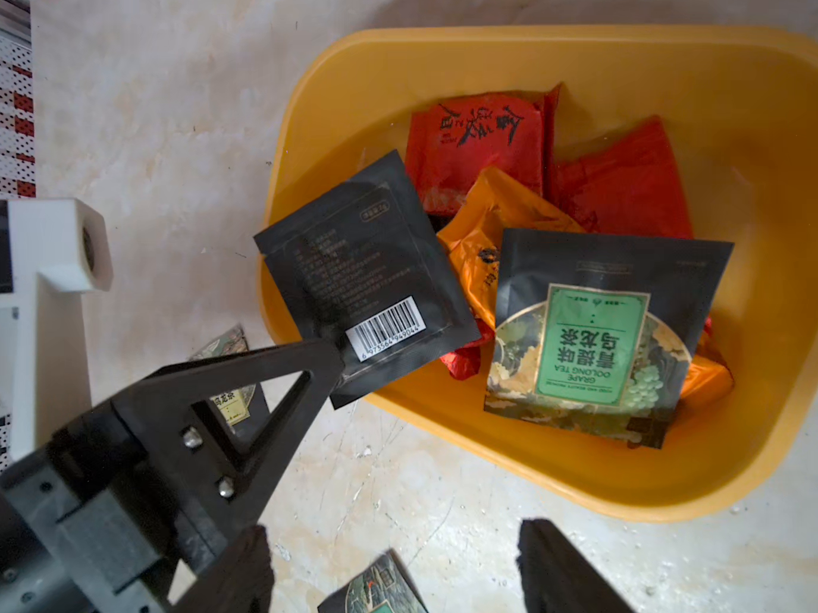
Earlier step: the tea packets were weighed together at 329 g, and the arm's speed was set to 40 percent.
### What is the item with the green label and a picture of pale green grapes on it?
It is a packet of grape oolong tea.

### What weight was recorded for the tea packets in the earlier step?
The tea packets weighed 329 g together.

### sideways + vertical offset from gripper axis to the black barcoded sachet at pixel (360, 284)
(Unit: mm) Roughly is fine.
left: 15 millimeters / up: 20 millimeters

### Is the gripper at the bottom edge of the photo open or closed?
The gripper is open, with its two jaws spread apart.

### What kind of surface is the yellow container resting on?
A pale, marbled, scuffed surface

